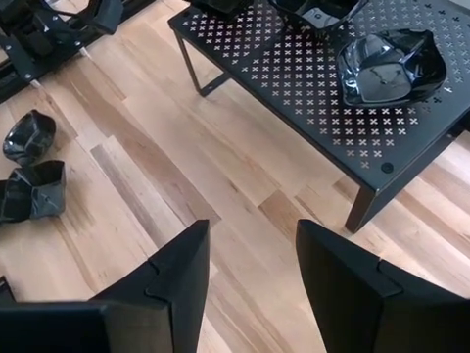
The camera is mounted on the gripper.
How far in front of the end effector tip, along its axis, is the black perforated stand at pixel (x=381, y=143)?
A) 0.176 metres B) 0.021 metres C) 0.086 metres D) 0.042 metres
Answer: A) 0.176 metres
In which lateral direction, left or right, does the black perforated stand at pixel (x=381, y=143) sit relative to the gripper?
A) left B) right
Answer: B) right
